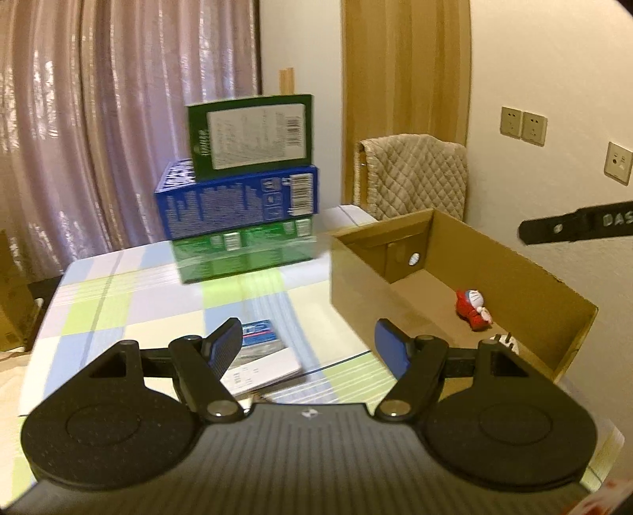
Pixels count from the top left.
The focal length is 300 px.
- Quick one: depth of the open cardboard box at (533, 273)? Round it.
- 32 centimeters
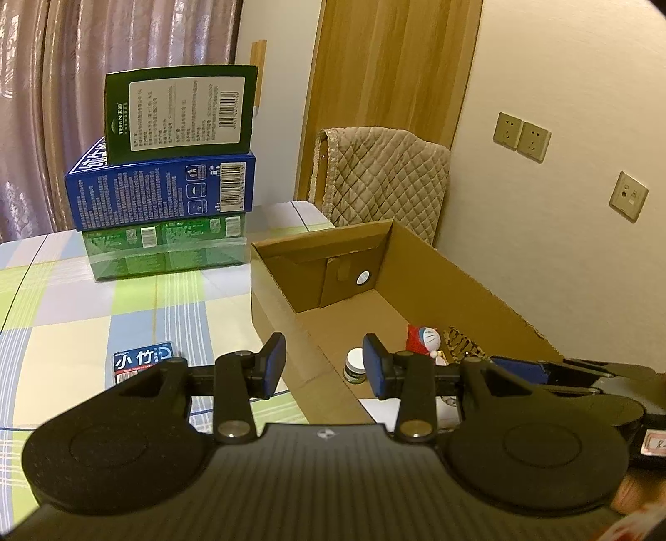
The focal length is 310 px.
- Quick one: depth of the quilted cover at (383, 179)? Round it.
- 73 centimeters
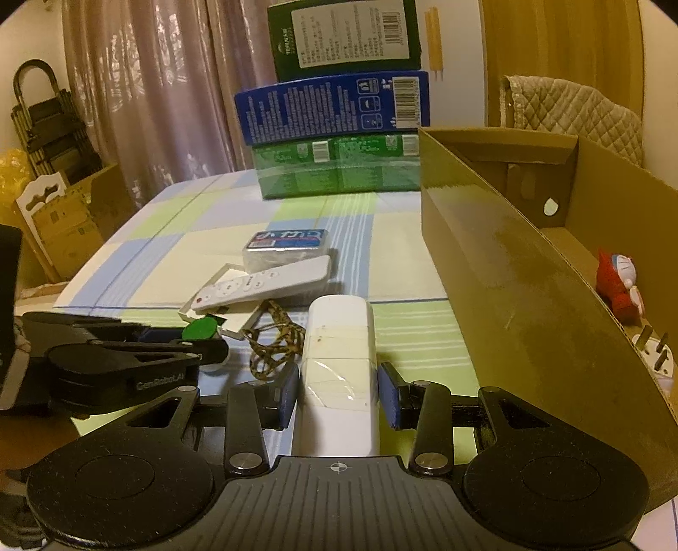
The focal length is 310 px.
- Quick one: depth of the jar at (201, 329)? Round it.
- 22 centimeters
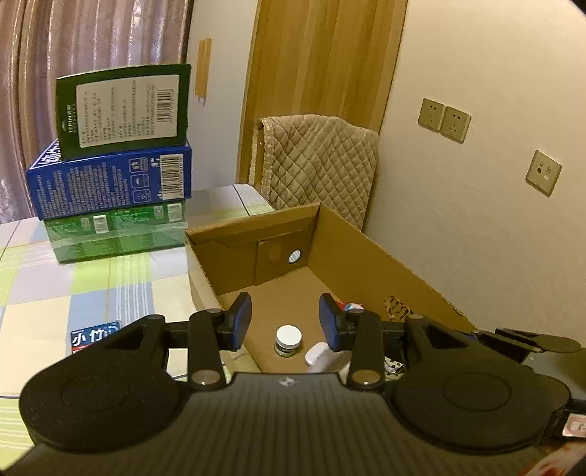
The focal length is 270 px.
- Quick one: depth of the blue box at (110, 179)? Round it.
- 34 centimeters
